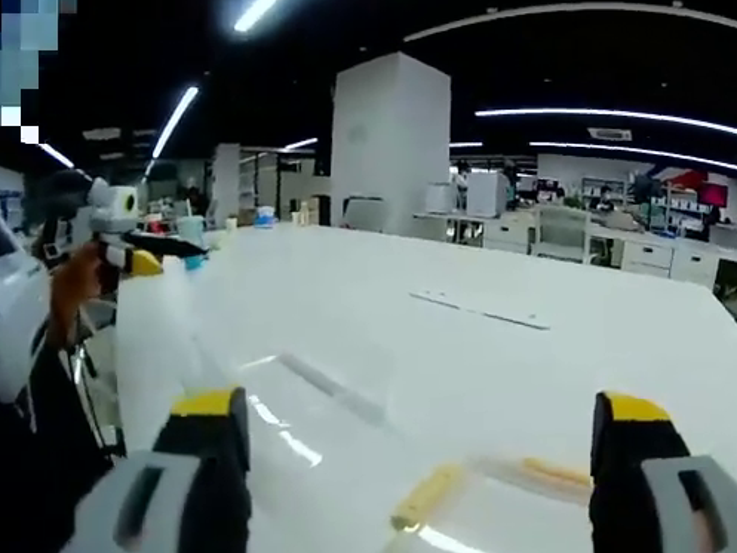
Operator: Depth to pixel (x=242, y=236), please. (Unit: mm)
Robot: ~1574 mm
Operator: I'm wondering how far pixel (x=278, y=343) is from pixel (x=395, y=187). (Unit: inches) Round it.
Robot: ~115 in
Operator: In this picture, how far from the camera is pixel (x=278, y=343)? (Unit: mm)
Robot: ~454 mm
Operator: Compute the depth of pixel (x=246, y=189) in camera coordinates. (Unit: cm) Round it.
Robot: ~579 cm
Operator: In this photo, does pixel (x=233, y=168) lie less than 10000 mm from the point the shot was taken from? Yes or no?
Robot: yes
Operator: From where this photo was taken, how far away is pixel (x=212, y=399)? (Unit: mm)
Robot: ~94 mm
